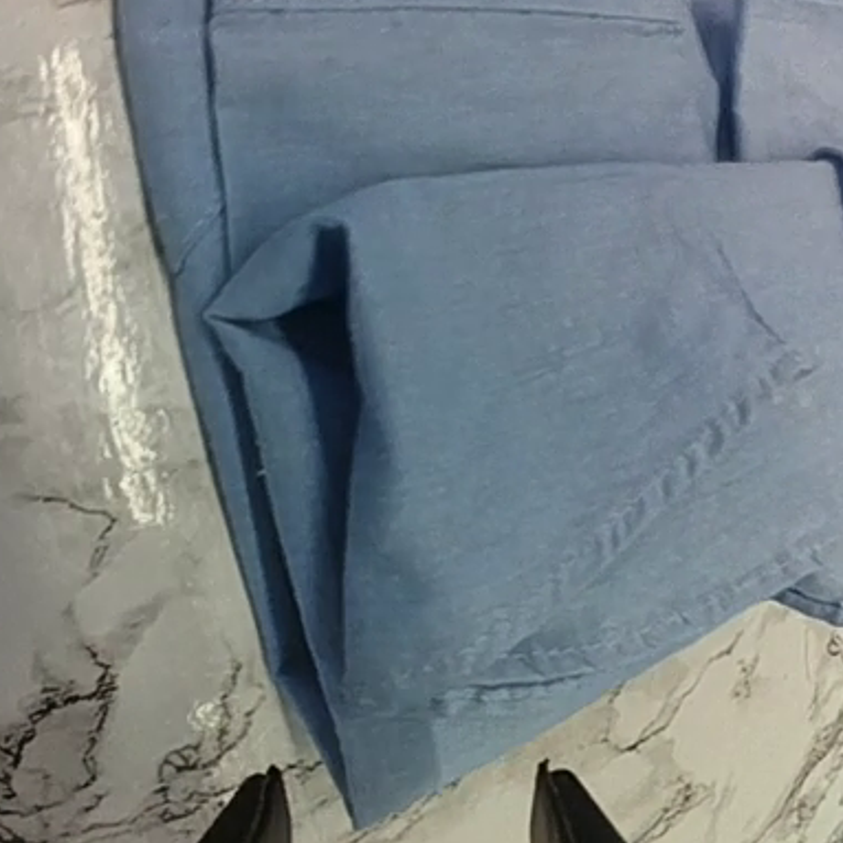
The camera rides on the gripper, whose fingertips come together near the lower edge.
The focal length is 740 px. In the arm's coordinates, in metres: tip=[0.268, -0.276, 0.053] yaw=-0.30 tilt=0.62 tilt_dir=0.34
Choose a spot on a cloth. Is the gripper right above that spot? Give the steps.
Cloth: at (562, 386)
Going straight down, the gripper lands at: (301, 703)
Gap right in the image ≈ 0.032 m
Gap up in the image ≈ 0.057 m
Image right, in the arm's axes = (cos(yaw), sin(yaw)) = (cos(-0.30), sin(-0.30)) = (0.955, -0.296)
Image up, in the arm's axes = (-sin(yaw), cos(yaw)) = (0.296, 0.955)
Move = gap right × image right + gap up × image up = 0.032 × (0.955, -0.296) + 0.057 × (0.296, 0.955) = (0.047, 0.045) m
New position = tip + move = (0.268, -0.276) + (0.047, 0.045) = (0.315, -0.231) m
Distance to move = √(0.047² + 0.045²) = 0.065 m
Lined up (within 0.02 m)? 0.065 ≥ 0.02, so no
